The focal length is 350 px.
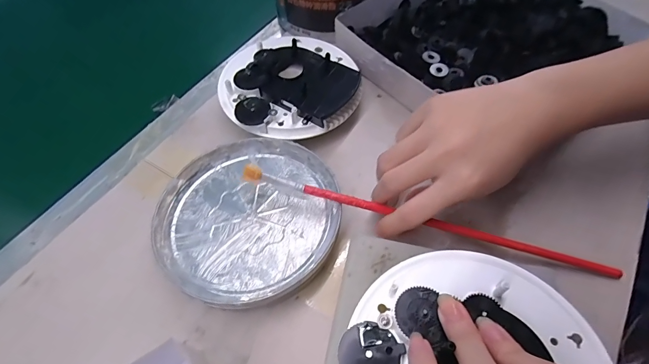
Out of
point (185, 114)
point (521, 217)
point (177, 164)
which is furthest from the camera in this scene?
point (185, 114)

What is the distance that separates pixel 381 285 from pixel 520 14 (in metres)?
0.314

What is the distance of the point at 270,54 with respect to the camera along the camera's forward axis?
0.308 meters

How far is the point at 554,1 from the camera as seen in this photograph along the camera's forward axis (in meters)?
0.349

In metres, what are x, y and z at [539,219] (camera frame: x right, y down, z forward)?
(0.156, 0.027, 0.253)

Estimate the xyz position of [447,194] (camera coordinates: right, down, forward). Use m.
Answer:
(0.071, 0.007, 0.200)

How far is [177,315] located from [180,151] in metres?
0.140

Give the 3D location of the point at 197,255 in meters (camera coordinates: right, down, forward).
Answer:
(-0.087, 0.050, 0.237)

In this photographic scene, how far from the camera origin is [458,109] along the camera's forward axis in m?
0.206

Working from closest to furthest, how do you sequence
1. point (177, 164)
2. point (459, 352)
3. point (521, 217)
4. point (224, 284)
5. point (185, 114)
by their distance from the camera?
point (459, 352) < point (224, 284) < point (521, 217) < point (177, 164) < point (185, 114)

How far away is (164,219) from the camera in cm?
25.7

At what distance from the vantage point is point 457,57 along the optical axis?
0.344 meters

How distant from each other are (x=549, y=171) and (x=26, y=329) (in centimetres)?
38.9

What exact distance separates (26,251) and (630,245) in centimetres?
43.0

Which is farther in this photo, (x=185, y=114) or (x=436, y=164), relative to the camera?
(x=185, y=114)

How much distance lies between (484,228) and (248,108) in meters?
0.203

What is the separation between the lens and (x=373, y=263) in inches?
8.32

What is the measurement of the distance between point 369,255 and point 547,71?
157 mm

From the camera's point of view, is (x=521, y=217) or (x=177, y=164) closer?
(x=521, y=217)

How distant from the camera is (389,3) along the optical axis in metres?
0.377

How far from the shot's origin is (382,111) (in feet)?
1.047

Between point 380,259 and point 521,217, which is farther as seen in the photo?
point 521,217

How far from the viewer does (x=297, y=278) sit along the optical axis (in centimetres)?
22.3
